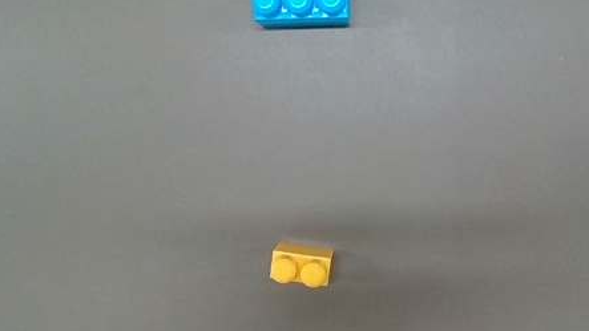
Can you estimate how long the yellow block is?
Answer:
6.2 cm
Does the yellow block surpass 8 cm in width? Yes or no?
Answer:
no
